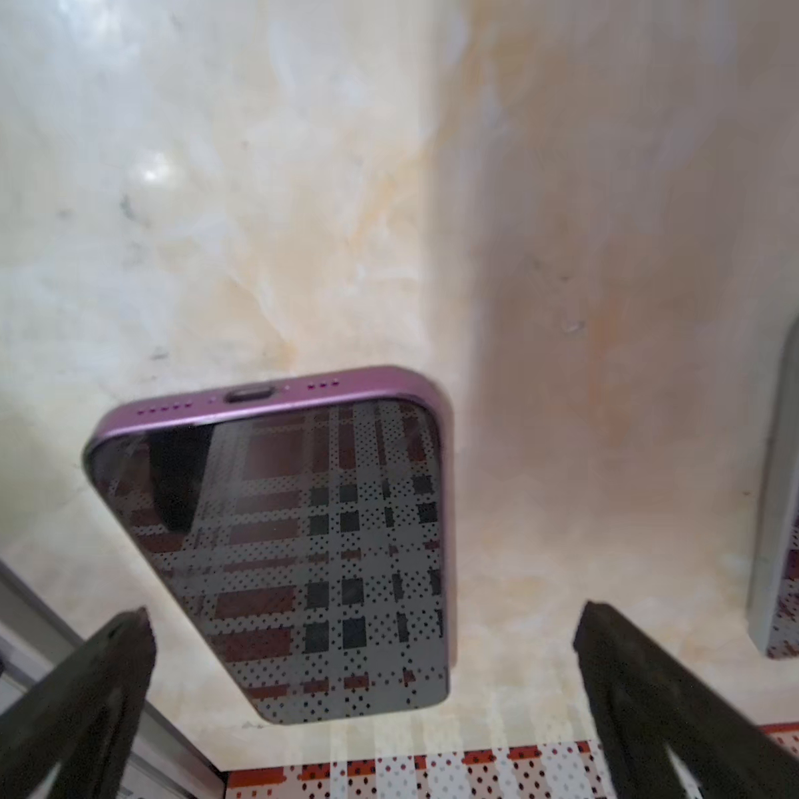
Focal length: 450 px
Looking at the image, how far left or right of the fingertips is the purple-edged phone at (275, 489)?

19 mm left.

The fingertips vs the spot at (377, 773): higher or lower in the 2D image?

Higher.

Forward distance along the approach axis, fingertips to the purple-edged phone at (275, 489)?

19 mm.

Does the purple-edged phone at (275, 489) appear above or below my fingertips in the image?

Above.

